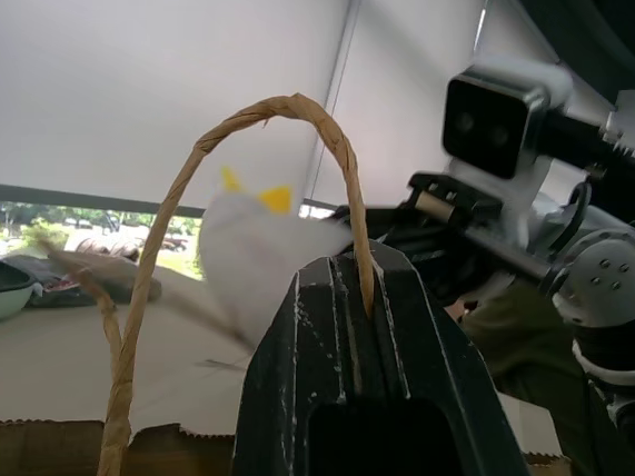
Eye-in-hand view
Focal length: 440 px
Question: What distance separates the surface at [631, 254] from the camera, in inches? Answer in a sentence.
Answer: Looking through the camera, the surface at [631, 254] is about 9.8 in away.

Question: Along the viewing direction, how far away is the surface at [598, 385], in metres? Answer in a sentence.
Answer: The surface at [598, 385] is at a depth of 0.303 m.

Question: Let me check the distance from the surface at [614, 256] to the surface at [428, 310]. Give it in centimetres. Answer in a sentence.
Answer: The distance separating the surface at [614, 256] and the surface at [428, 310] is roughly 23.6 cm.

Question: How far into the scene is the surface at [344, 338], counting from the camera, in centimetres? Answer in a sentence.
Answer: From the viewpoint of this photo, the surface at [344, 338] is 6.4 cm away.

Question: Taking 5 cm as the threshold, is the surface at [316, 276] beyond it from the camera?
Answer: yes

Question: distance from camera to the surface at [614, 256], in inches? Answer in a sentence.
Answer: The surface at [614, 256] appears at a camera distance of 9.8 in.

